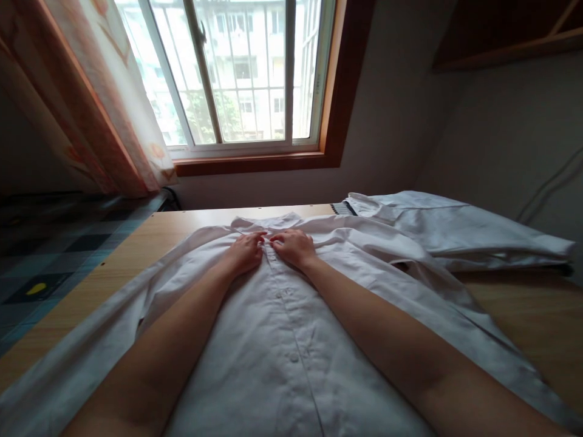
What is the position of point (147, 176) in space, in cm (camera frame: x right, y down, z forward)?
(-67.1, -26.0, 83.2)

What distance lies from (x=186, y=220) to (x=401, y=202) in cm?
65.8

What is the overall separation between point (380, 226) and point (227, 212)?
17.78 inches

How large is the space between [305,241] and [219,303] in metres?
0.215

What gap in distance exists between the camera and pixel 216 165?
1058mm

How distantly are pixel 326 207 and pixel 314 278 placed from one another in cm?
38.2

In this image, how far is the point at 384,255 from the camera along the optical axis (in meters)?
0.409

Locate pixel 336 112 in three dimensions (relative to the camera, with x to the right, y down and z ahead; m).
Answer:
(0.209, -0.676, 0.964)

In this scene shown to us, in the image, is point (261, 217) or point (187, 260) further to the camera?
point (261, 217)

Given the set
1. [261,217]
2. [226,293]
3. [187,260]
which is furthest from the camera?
[261,217]

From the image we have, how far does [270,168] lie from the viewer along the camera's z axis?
115.6 centimetres

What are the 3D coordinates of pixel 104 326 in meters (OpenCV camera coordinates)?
(-0.264, 0.203, 0.243)

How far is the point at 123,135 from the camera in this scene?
711 mm

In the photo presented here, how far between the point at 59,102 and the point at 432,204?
4.264 ft

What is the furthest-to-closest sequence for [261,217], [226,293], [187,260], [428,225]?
[261,217], [428,225], [187,260], [226,293]

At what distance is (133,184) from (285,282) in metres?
0.918

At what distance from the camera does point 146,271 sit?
0.321 metres

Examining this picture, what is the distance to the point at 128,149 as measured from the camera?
0.743m

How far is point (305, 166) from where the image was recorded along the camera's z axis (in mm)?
1176

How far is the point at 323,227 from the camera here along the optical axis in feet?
1.730

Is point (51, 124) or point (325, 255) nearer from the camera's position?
point (325, 255)

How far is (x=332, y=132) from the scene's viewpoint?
103.4 cm
